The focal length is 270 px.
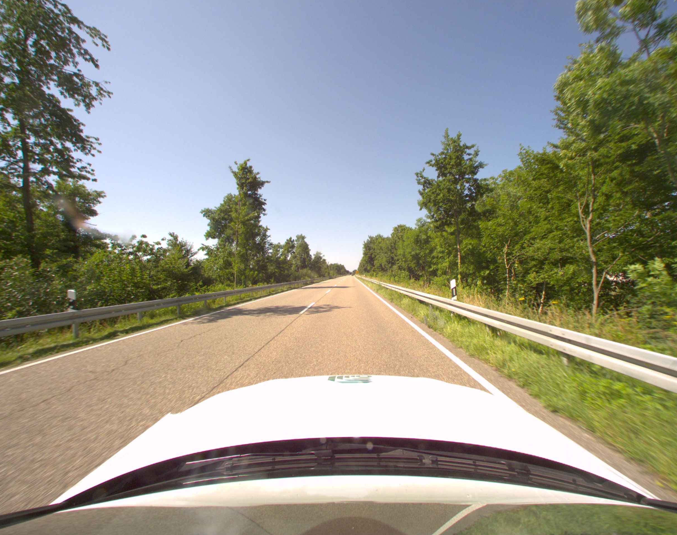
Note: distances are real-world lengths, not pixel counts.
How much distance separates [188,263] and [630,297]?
29335mm

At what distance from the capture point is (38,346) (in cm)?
612

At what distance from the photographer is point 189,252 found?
2786 cm

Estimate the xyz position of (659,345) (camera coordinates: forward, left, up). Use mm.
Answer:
(3574, -4425, -1059)

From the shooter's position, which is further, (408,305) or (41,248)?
(41,248)

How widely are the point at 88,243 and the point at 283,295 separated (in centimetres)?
2038

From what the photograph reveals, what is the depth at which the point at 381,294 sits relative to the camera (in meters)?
19.1

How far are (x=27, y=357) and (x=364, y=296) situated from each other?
14856 millimetres

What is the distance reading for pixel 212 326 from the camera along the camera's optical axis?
27.0 ft

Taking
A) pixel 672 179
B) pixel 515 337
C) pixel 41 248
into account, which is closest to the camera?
pixel 515 337

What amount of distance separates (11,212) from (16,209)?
1.00 m

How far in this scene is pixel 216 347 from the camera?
580 centimetres

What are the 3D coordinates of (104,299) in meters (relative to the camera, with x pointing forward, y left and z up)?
(12.49, 10.54, -1.45)

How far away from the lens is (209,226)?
37.4 meters

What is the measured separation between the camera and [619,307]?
483 cm

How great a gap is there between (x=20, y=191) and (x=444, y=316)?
17.1 m

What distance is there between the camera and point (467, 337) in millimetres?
5340

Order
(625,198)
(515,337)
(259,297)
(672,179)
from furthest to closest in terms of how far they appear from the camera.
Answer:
(259,297), (625,198), (672,179), (515,337)

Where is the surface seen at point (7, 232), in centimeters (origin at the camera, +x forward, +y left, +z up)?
(1130, 1331, 140)

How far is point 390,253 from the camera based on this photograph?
1712 inches

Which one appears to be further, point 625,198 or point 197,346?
point 625,198

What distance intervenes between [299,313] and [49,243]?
1056cm

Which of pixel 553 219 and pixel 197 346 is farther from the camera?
pixel 553 219
